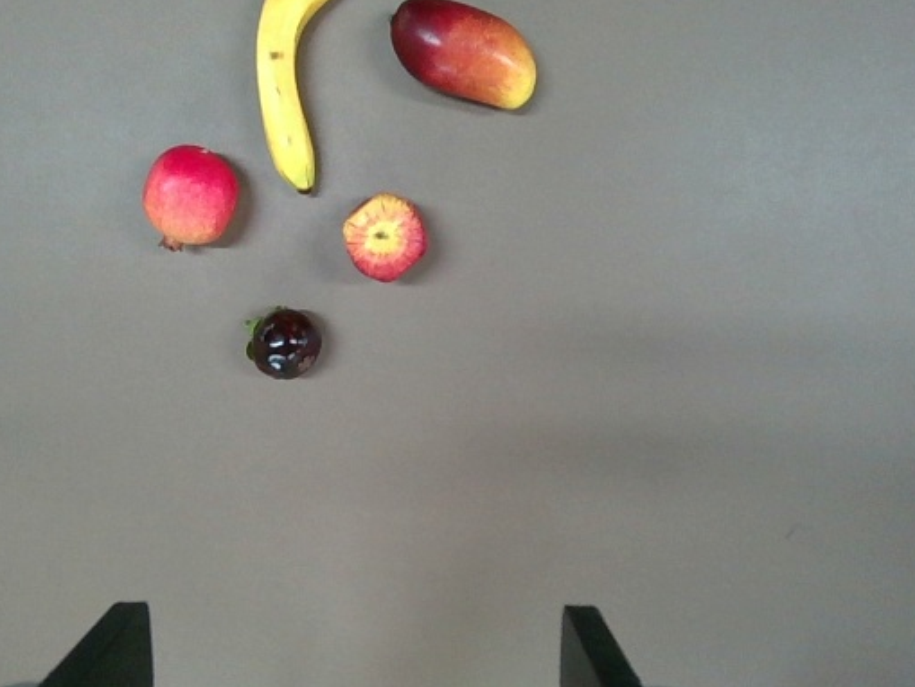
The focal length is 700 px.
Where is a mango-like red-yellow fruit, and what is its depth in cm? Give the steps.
Location: (455, 47)
Endpoints: (391, 27), (534, 75)
Size in pixels = √((534 − 391)² + (75 − 27)²) = 151 px
Actual size ≈ 11.7 cm
Depth = focal length × actual size / size in pixels = 700 × 11.7 / 151 = 54.2 cm
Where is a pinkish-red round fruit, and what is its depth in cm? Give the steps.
Location: (191, 182)
Endpoints: (170, 150), (212, 240)
Size in pixels = √((212 − 170)² + (240 − 150)²) = 99 px
Actual size ≈ 7.6 cm
Depth = focal length × actual size / size in pixels = 700 × 7.6 / 99 = 53.7 cm
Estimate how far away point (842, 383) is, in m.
0.618
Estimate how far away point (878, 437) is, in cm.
62.6
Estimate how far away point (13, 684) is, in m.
0.725
